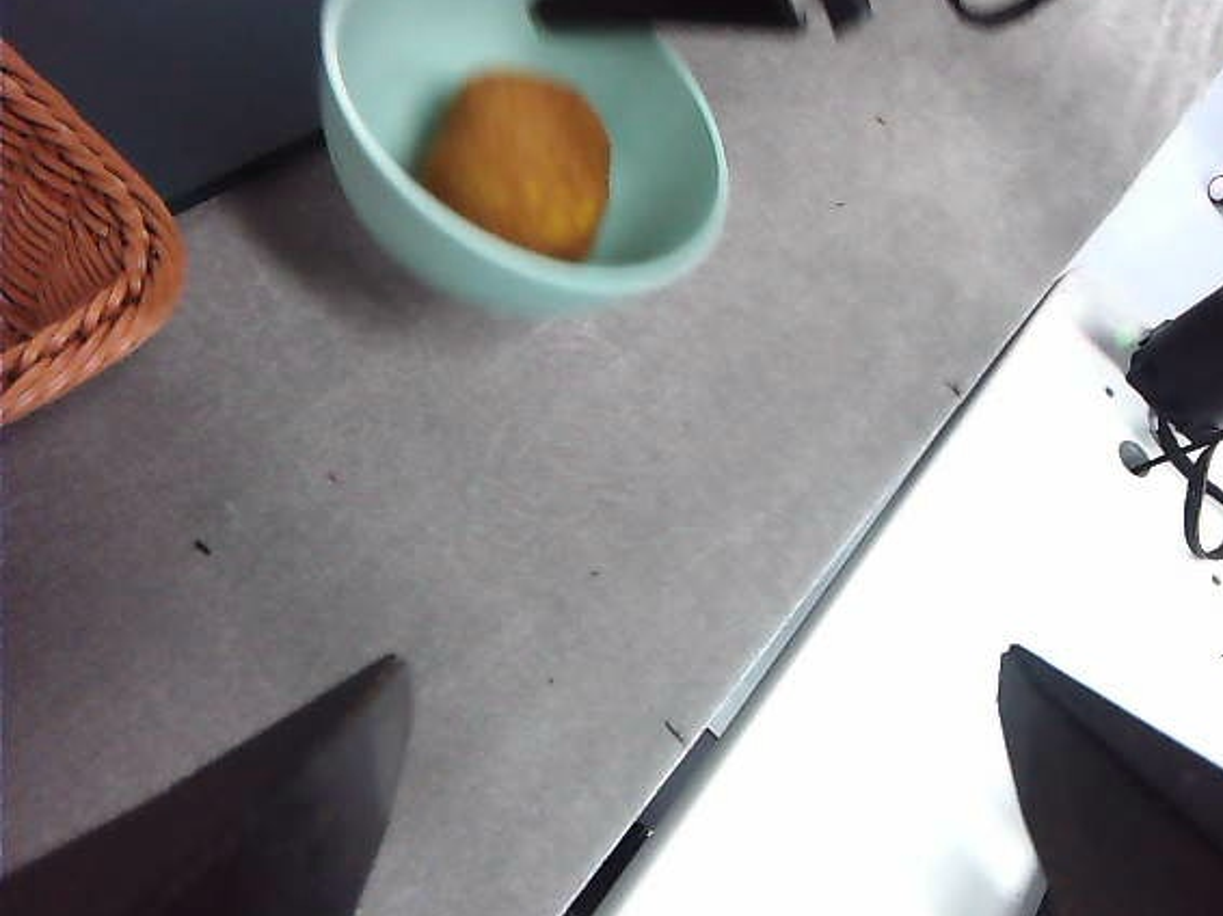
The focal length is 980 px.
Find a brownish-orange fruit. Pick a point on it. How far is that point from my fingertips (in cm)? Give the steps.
Where the fingertips would meet: at (715, 678), depth ≈ 12.3 cm
Brownish-orange fruit: at (515, 160), depth ≈ 32.0 cm
Ahead = object depth - fingertip depth = 32.0 - 12.3 = 19.7 cm
Right of the fingertips ≈ -6.4 cm
Down from the fingertips ≈ -12.1 cm
Total distance = √(ahead² + right² + down²) = √(19.7² + (-6.4)² + (-12.1)²) = 24.0 cm
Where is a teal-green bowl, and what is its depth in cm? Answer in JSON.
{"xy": [424, 9], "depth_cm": 32.3}
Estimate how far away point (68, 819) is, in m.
0.25
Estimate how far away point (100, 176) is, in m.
0.26
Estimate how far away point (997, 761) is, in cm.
38.1
